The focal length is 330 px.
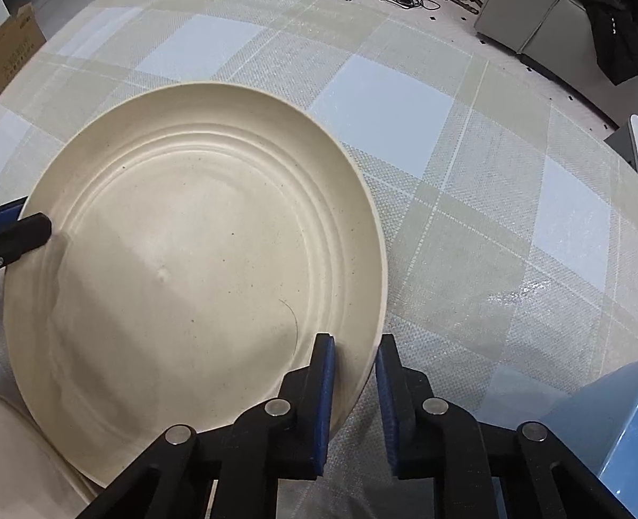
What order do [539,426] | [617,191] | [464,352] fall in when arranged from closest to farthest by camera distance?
[539,426]
[464,352]
[617,191]

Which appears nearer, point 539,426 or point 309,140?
point 539,426

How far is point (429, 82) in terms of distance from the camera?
206mm

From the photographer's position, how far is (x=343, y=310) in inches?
5.97

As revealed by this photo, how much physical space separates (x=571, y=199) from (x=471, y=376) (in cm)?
15.6

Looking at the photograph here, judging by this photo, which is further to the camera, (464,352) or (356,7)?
(356,7)

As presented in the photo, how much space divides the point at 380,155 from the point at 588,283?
16.7 centimetres

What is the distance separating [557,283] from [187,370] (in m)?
0.220

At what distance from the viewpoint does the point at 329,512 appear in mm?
131

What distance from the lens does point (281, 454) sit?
0.065 m

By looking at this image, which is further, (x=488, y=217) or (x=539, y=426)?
(x=488, y=217)

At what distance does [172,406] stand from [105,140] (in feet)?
0.499

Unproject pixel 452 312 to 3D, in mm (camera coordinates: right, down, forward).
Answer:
(70, 28, 160)

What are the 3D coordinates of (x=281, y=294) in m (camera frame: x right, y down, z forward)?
(-0.019, 0.017, 0.159)

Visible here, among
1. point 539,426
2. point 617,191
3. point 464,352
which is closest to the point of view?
point 539,426

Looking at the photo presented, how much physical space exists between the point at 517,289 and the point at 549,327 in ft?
0.109

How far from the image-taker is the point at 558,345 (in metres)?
0.153

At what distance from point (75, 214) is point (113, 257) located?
0.147 ft

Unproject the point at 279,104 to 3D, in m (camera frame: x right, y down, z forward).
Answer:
(-0.023, -0.081, 0.158)

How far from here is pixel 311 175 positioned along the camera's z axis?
0.166 meters

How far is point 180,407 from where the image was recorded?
14.0 cm

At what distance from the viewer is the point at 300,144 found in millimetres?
163

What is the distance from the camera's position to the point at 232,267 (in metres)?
0.161
